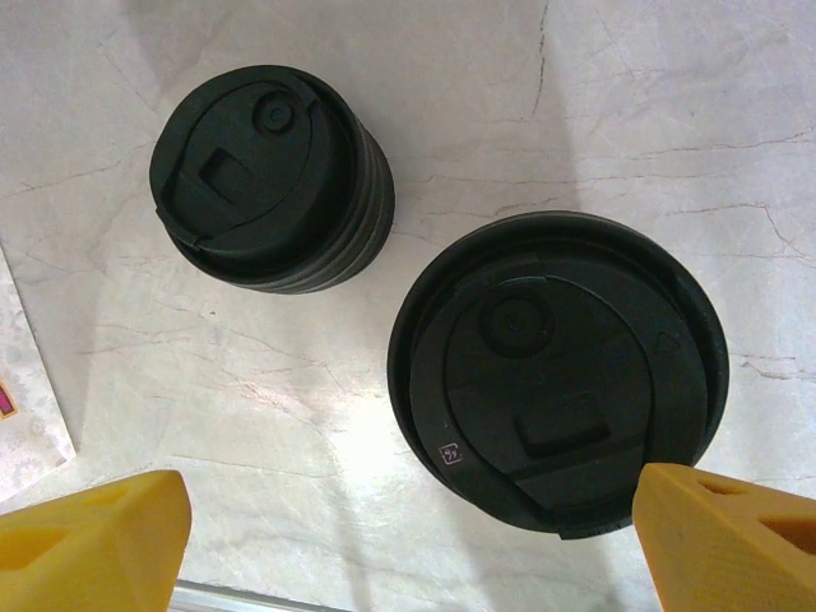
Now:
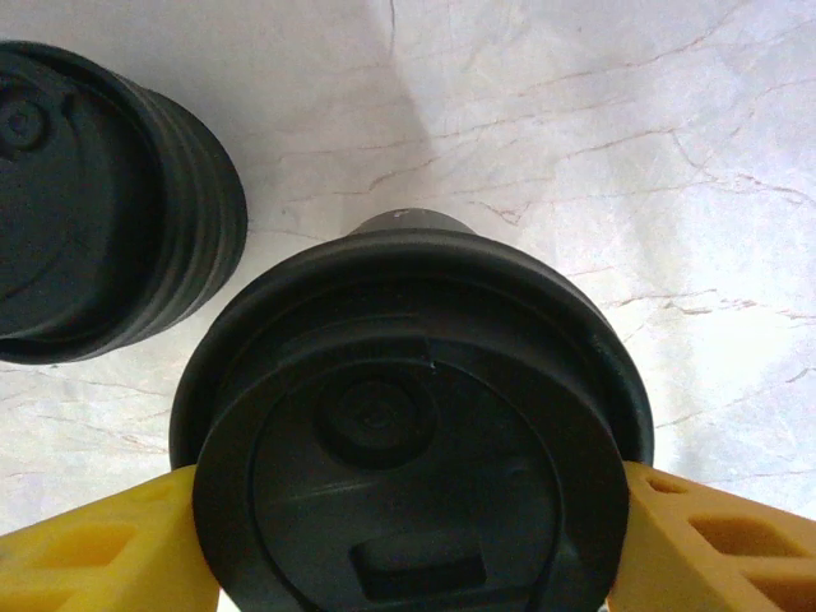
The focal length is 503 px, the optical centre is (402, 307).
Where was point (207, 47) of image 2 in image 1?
[395, 90]
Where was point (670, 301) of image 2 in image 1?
[747, 361]
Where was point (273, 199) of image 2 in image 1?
[416, 210]
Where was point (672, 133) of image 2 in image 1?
[765, 209]
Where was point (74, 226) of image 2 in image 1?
[294, 186]
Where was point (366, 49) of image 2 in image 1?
[515, 106]
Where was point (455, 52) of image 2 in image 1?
[585, 118]
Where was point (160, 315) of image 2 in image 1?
[323, 269]
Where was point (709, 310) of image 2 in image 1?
[786, 377]
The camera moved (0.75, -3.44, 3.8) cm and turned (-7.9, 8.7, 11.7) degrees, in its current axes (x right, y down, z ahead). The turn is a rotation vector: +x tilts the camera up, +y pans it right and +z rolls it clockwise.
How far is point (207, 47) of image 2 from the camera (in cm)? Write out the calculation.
In image 1: (395, 90)
Lens distortion: small
With the camera's turn undone = (395, 90) rotated by (7.9, -8.7, -11.7) degrees = (259, 11)
Disparity in x = 259 - 207 = 52 px
Pixels from centre = 259 - 402 = -143 px
Depth = (focal length * move right - pixels from centre * move ahead) / disparity = (503 * 0.75 - (-143) * 3.8) / 52 = (377.25 - (-543.4)) / 52 = 920.65 / 52 = 17.7 cm
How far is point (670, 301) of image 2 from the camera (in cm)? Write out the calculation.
In image 1: (747, 361)
Lens distortion: small
With the camera's turn undone = (747, 361) rotated by (7.9, -8.7, -11.7) degrees = (643, 232)
Disparity in y = 232 - 301 = -69 px
Pixels from centre = 232 - 307 = -75 px
Depth = (focal length * move down - pixels from centre * move ahead) / disparity = (503 * (-3.44) - (-75) * 3.8) / (-69) = (-1730.32 - (-285)) / (-69) = -1445.32 / (-69) = 20.9 cm
